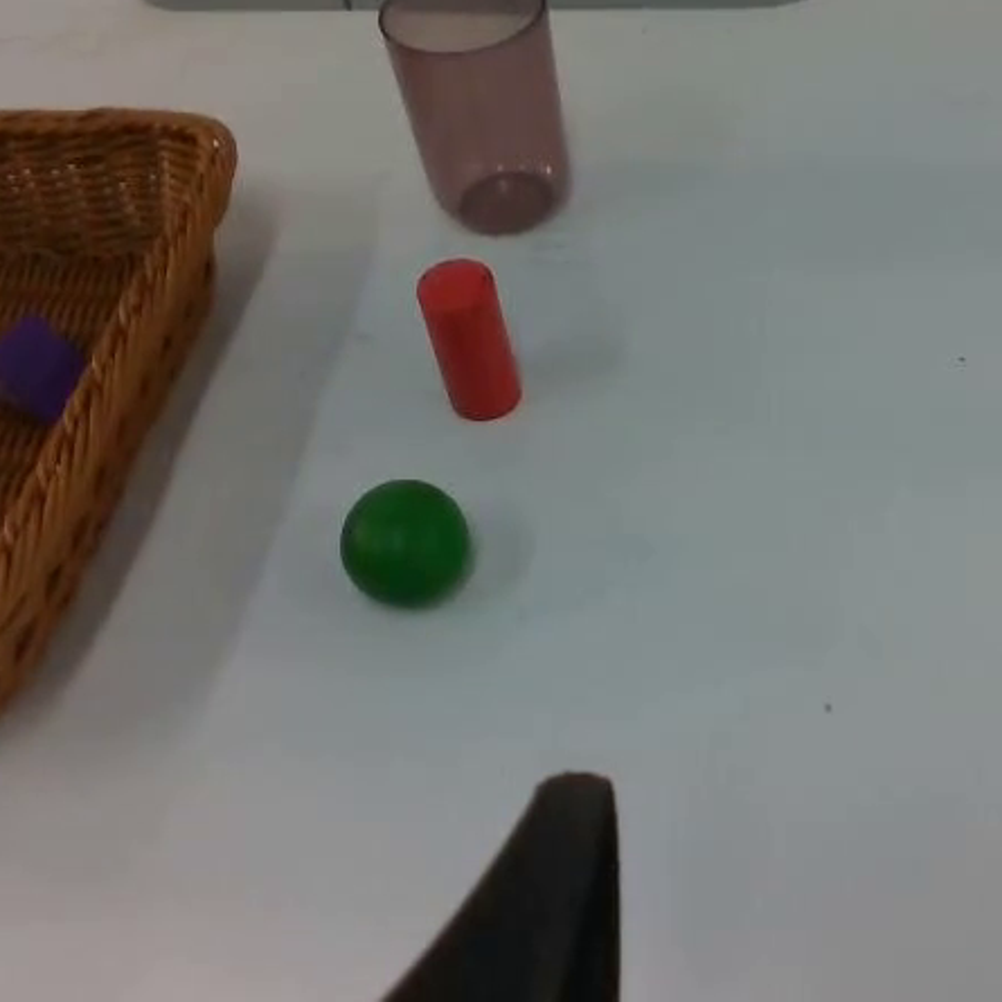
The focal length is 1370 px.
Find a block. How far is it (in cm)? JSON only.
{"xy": [25, 363], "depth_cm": 54.3}
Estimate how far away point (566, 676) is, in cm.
46.5
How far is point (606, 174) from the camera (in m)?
0.648
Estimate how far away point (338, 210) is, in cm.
64.6
